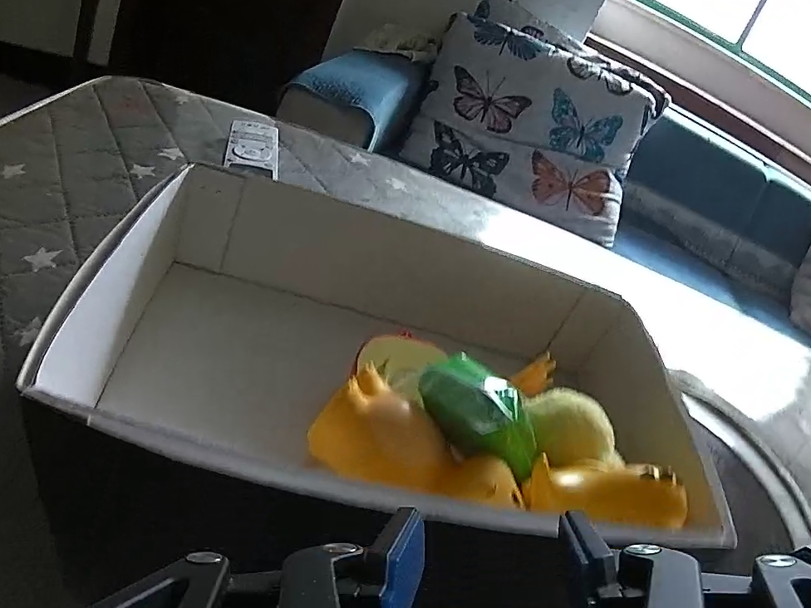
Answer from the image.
Measured side to side, is the green packet at <477, 406> larger than 22 mm? True or false?
Answer:
true
Of the butterfly cushion at <518, 121> and the green packet at <477, 406>, which is a longer way from the camera?
Answer:
the butterfly cushion
Quick question, how long is the green packet at <477, 406>, in mm?
Answer:
55 mm
